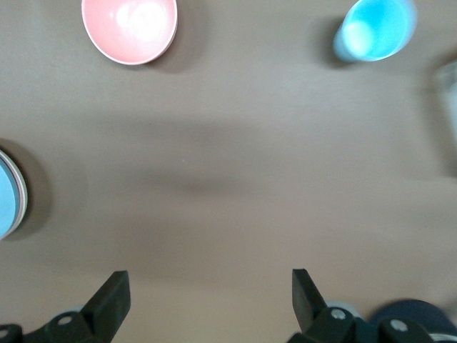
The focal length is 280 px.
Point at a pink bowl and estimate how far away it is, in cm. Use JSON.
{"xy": [129, 30], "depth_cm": 42.4}
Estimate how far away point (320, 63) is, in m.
0.418
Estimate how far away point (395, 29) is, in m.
0.361
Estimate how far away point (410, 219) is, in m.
0.460
